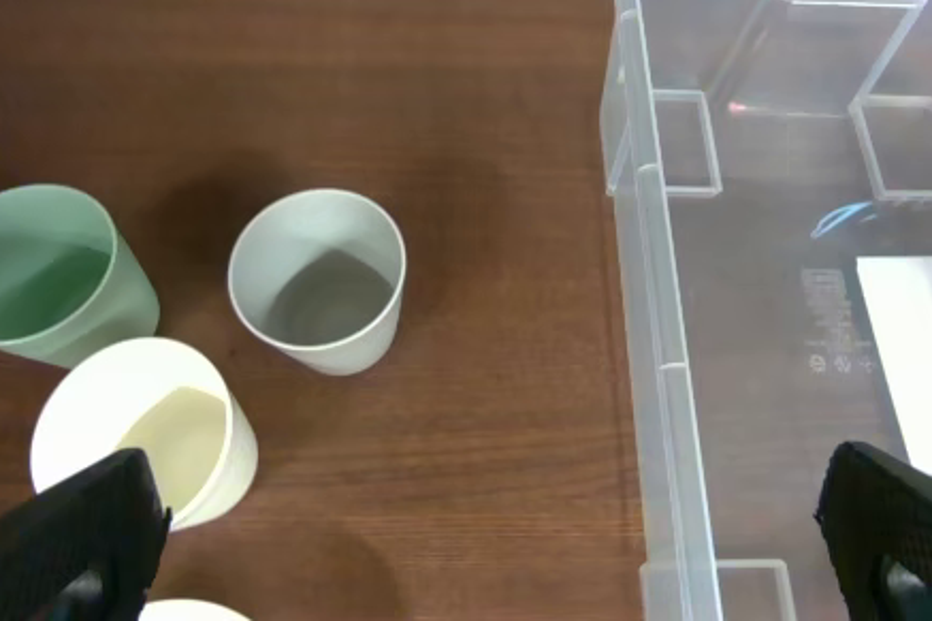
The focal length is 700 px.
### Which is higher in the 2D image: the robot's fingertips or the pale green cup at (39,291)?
In the 2D image, the pale green cup at (39,291) appears higher than the robot's fingertips.

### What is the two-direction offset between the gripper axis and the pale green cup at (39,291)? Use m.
In the gripper's frame, pointing the fingers straight at the pale green cup at (39,291) calls for a shift of 0.237 m to the left and 0.108 m down.

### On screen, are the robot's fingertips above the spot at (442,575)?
Yes.

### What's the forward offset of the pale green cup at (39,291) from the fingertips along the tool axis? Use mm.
The pale green cup at (39,291) is 235 mm ahead.

